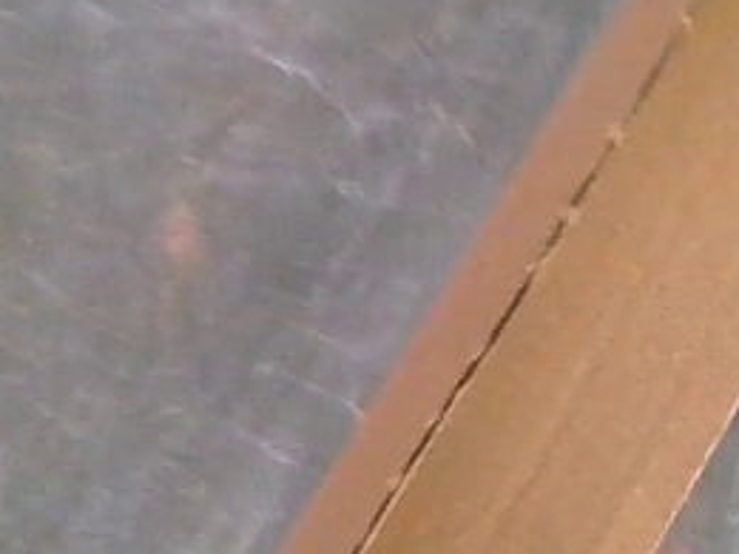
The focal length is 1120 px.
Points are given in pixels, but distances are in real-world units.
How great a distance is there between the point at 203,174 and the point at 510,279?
0.626ft

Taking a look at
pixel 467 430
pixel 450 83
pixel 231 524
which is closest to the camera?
pixel 467 430

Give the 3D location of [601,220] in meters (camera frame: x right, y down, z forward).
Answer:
(0.034, -0.008, 0.166)

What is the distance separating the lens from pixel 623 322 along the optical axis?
0.540ft

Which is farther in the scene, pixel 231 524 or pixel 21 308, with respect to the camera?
pixel 21 308

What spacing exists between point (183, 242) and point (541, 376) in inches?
7.53

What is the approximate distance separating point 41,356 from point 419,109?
13.4 centimetres

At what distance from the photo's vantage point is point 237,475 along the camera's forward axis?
12.46 inches

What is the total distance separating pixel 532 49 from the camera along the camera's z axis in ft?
1.094

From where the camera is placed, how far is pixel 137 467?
0.321m

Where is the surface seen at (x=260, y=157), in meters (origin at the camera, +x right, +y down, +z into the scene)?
(-0.033, -0.035, 0.338)

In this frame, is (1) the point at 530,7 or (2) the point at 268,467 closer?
(2) the point at 268,467

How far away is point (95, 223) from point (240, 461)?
0.086m

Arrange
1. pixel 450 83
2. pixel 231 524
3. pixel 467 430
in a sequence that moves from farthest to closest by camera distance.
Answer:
pixel 450 83, pixel 231 524, pixel 467 430

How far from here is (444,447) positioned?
163mm

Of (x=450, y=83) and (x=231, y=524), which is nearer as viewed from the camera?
(x=231, y=524)

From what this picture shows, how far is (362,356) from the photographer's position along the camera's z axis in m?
0.319

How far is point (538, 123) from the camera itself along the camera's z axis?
328mm

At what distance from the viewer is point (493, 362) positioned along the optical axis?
0.164 metres

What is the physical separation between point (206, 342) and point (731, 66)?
0.196 m

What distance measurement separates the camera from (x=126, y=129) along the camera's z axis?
347mm

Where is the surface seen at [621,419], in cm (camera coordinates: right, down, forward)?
(3.7, 2.1, 16.3)

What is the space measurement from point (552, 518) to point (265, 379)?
17.0 centimetres
